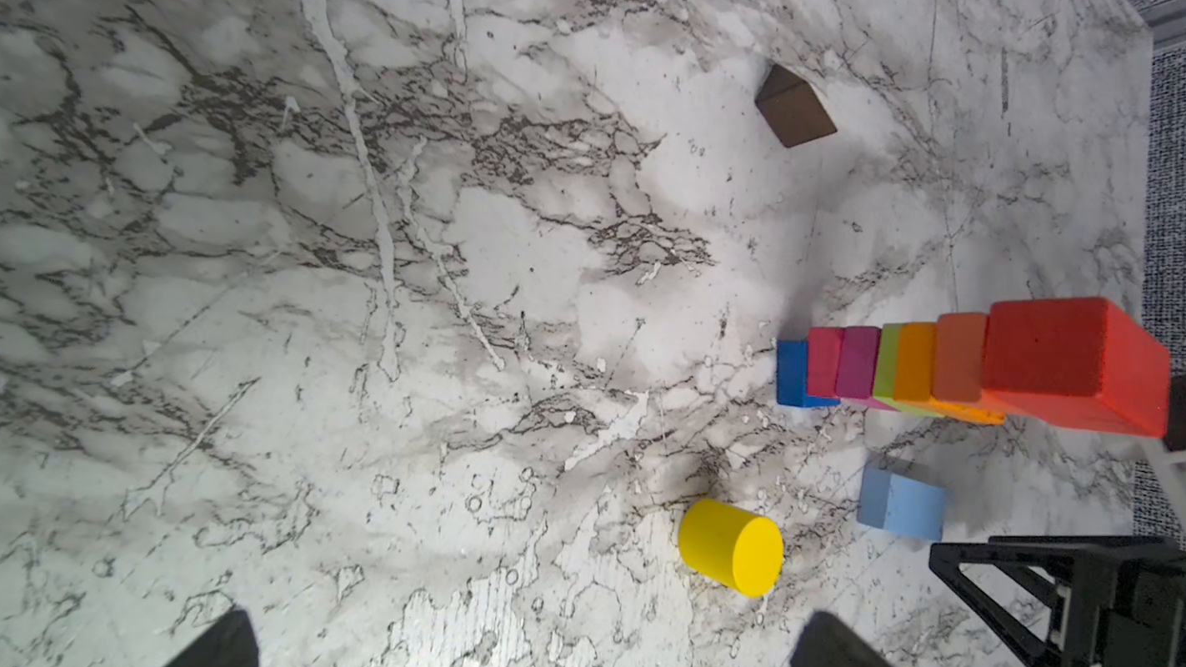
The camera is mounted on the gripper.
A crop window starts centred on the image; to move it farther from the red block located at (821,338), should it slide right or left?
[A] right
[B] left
B
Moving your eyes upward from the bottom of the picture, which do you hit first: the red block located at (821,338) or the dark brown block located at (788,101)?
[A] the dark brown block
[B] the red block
B
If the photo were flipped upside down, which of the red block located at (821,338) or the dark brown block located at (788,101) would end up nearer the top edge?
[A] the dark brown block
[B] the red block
B
